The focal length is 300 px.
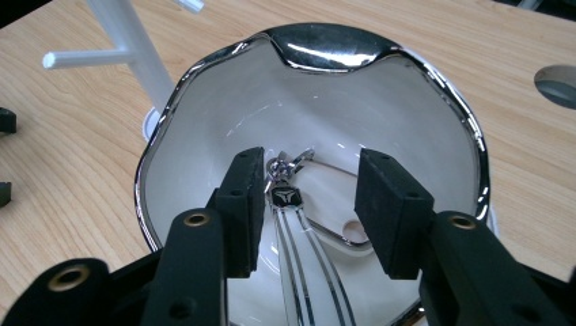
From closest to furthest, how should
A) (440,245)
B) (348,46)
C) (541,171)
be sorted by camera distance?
(440,245), (348,46), (541,171)

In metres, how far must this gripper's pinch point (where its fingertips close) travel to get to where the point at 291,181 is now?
0.057

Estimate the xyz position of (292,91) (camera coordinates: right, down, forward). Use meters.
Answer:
(0.003, -0.036, 0.151)

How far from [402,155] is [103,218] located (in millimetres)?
203

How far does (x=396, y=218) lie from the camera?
0.248ft

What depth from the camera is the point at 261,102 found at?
0.154 meters

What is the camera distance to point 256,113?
0.158m

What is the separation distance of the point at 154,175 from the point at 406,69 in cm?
10.7

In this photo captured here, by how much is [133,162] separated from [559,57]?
362mm

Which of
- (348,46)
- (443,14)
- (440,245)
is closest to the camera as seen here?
(440,245)

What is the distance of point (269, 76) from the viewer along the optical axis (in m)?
0.142

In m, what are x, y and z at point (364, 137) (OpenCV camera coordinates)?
(0.040, -0.013, 0.153)

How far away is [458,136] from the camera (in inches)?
4.03

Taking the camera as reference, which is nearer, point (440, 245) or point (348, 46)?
point (440, 245)

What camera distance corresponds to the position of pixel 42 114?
0.887 ft

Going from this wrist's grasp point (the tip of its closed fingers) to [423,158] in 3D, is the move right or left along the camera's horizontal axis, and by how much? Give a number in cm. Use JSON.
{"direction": "right", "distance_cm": 4.8}

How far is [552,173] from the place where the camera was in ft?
0.641

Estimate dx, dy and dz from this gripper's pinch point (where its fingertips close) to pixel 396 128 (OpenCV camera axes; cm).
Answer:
(4.0, -2.2, 2.0)

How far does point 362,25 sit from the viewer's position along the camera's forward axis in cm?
29.4

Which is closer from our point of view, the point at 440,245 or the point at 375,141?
the point at 440,245

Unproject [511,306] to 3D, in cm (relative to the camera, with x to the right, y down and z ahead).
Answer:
(3.6, 2.3, 4.7)

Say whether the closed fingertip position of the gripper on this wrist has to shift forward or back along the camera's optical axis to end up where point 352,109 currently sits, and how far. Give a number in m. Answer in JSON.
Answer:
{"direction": "forward", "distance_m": 0.033}

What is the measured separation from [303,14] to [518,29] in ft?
0.666

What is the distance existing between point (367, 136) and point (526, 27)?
0.793 ft

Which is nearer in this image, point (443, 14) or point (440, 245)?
point (440, 245)

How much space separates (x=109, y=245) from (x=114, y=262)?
0.046 feet

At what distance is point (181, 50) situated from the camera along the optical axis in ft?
0.987
